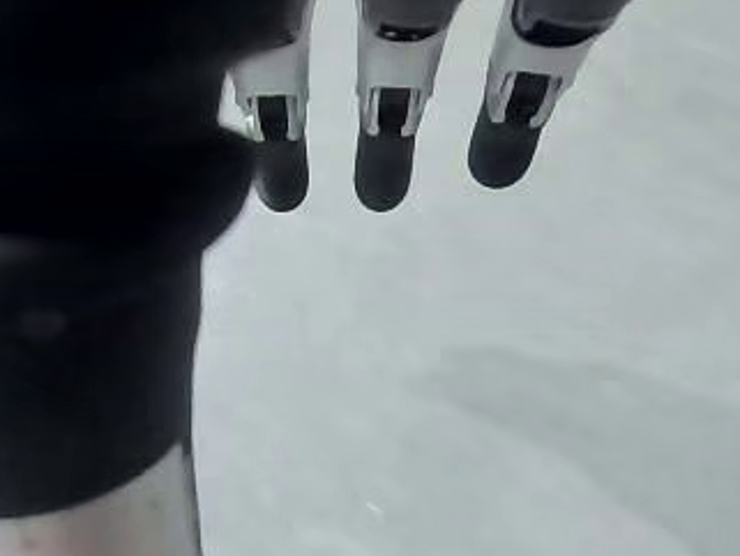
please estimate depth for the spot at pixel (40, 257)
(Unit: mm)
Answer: 47
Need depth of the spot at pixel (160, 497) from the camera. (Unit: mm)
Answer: 60
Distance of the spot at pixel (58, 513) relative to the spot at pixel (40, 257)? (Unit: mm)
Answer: 23
